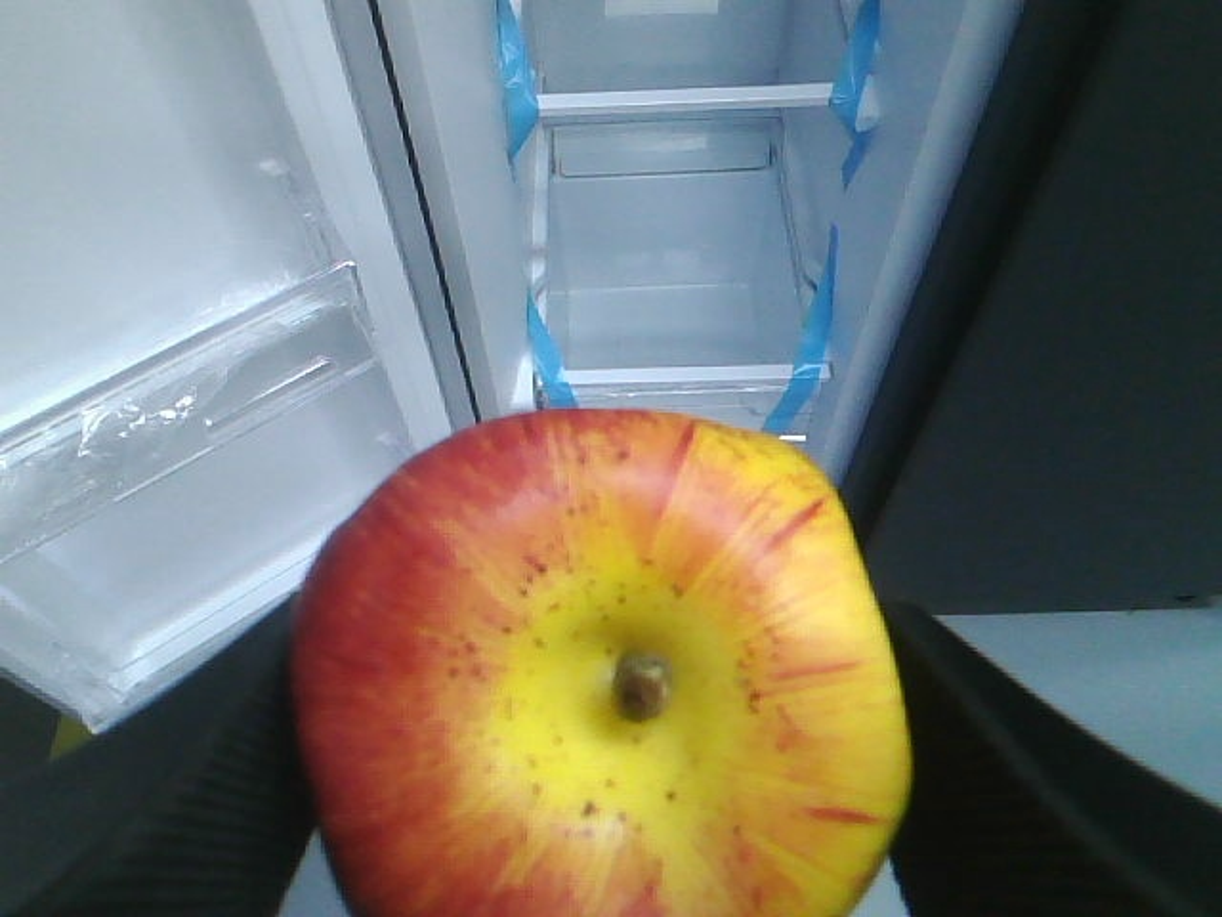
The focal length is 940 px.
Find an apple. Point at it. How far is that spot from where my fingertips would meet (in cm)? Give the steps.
Where the fingertips would meet: at (608, 658), depth ≈ 12.0 cm
Apple: at (596, 686), depth ≈ 9.4 cm
Forward = object depth − fingertip depth = 9.4 − 12.0 = -2.6 cm
Right of the fingertips ≈ -0.1 cm
Down from the fingertips ≈ -0.4 cm
Total distance = √(forward² + right² + down²) = √((-2.6)² + (-0.1)² + (-0.4)²) = 2.6 cm
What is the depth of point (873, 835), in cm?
9.3
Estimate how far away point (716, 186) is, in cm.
116.8
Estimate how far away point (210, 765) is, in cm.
8.1
